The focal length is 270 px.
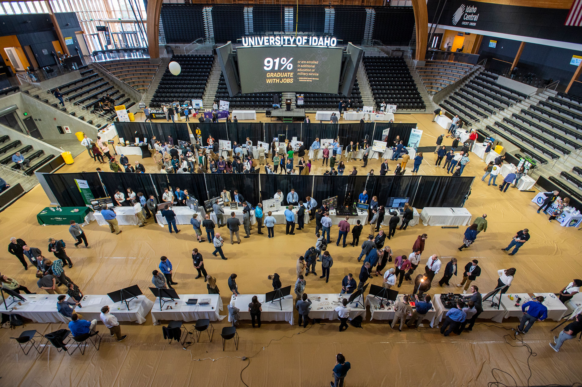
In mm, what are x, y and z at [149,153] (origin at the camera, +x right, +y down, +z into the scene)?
(-8945, -2559, 17109)

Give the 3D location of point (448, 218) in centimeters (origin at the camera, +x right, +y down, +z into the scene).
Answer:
(661, 105, 1136)

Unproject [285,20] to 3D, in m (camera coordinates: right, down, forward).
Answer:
(-0.55, -18.65, 29.08)

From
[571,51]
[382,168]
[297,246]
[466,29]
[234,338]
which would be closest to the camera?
[234,338]

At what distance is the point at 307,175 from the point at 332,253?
360 cm

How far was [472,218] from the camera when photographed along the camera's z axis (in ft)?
39.1

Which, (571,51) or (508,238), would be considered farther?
(571,51)

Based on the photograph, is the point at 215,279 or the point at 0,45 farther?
the point at 0,45

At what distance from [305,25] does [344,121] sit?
13894 mm

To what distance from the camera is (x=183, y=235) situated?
36.0 feet

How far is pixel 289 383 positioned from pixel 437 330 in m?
4.32

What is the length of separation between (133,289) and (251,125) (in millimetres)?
12022

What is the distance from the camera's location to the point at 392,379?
251 inches

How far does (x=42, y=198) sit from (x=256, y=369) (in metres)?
13.7

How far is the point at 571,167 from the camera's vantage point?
46.4ft

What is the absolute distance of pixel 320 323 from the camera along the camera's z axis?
24.9 ft

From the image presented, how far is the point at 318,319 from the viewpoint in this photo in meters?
7.62

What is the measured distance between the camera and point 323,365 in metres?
6.66

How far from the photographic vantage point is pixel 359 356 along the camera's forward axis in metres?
6.84

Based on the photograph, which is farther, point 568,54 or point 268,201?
point 568,54

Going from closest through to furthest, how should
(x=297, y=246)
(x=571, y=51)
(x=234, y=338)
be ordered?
(x=234, y=338)
(x=297, y=246)
(x=571, y=51)

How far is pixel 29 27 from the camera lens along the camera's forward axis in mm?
23516

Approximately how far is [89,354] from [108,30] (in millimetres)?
43460
